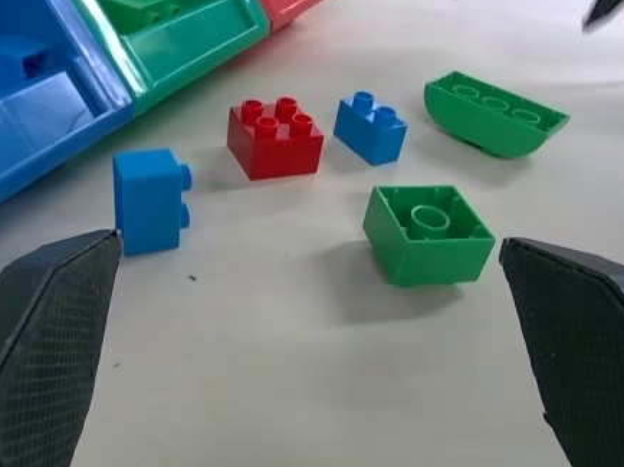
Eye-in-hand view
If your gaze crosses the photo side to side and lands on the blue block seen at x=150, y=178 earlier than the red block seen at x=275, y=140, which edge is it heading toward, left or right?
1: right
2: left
1
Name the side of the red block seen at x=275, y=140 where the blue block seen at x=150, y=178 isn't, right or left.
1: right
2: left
1
